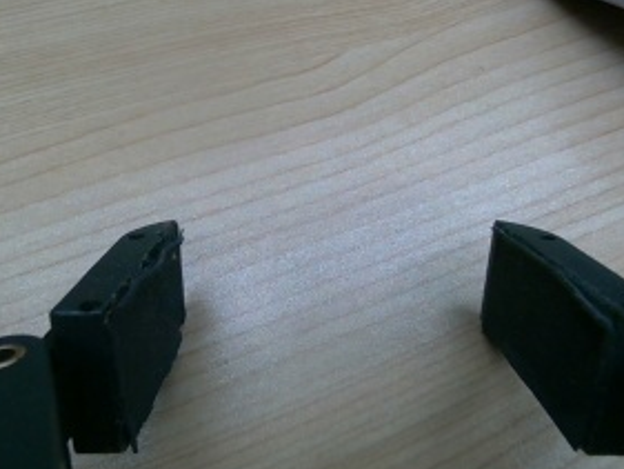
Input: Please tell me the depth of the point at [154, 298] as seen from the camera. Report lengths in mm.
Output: 76 millimeters
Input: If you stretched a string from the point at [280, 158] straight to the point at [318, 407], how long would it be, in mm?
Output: 63 millimeters
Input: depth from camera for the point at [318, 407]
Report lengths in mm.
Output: 98 millimeters
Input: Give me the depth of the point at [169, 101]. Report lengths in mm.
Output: 135 millimeters
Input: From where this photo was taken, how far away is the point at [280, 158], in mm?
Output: 127 millimeters
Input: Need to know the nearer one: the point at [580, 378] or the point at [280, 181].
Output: the point at [580, 378]
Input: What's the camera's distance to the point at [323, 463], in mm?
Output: 93 millimeters
